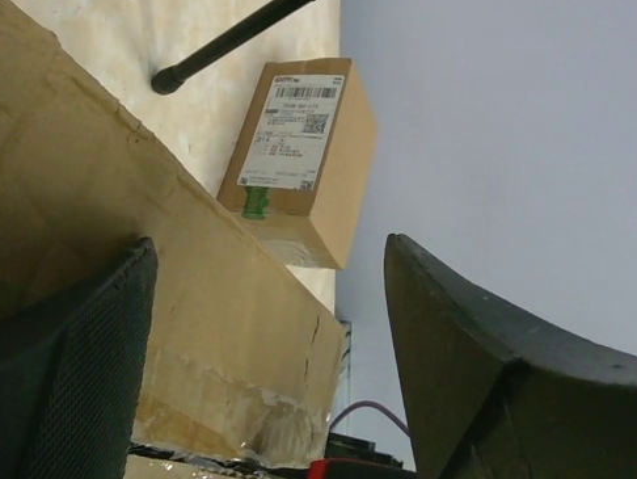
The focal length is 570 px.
Q1. what depth is the white shipping label at
(in centimetres)
A1. 54.9 cm

Q2. To get my fingers lined up with the white shipping label, which way and how far do I move sideways in centimetres?
A2. right by 2.9 cm

